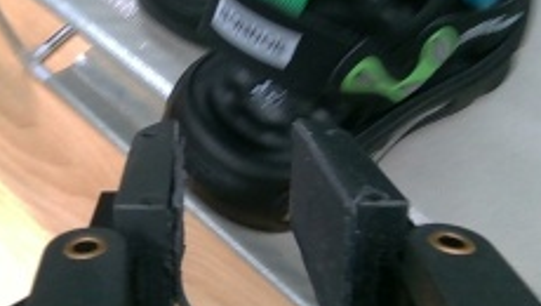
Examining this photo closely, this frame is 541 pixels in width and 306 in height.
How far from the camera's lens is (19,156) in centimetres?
40.0

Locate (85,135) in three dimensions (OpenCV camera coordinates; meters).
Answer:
(-0.154, -0.014, 0.409)

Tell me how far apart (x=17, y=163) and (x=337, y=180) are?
38.2cm

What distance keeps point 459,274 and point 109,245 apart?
45mm

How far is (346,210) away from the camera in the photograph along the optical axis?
0.255 feet

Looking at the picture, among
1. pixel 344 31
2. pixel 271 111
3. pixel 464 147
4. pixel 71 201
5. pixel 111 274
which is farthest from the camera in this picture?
pixel 71 201

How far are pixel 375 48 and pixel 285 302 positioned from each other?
242 millimetres

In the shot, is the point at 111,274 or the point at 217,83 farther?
the point at 217,83

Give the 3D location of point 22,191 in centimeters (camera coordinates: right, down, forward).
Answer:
(-19.9, 3.2, 38.8)

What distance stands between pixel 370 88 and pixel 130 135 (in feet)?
0.906

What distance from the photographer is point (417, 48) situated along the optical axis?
17.2 cm

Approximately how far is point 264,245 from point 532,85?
210 millimetres

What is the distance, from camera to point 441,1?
170 millimetres

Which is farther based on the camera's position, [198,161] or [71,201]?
[71,201]

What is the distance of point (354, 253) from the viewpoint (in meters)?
0.078

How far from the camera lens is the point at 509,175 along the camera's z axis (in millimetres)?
212

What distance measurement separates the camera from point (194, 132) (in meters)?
0.195

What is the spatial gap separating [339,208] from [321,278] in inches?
0.63

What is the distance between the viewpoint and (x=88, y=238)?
0.068 meters

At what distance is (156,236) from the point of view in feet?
0.242

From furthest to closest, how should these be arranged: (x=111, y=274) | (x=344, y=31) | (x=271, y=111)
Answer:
(x=271, y=111), (x=344, y=31), (x=111, y=274)

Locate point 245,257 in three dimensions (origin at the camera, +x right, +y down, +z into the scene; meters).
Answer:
(-0.019, 0.075, 0.374)

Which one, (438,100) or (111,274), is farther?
(438,100)
